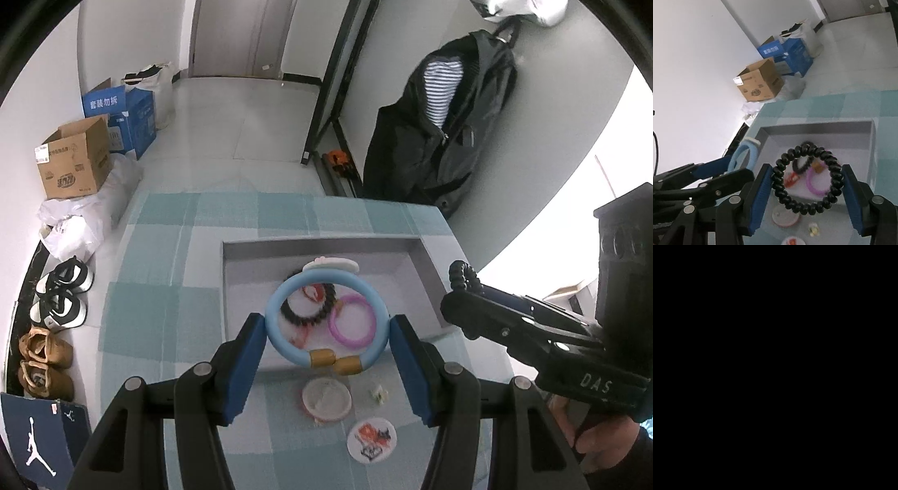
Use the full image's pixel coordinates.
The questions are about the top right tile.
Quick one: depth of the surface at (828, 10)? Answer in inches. 73.5 in.
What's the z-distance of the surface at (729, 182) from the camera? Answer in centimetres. 13.0 cm.
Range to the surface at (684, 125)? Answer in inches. 36.7 in.
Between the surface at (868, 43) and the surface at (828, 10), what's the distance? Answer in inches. 47.0 in.
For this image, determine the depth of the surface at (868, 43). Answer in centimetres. 112.6 cm.
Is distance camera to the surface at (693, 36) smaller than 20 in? No.
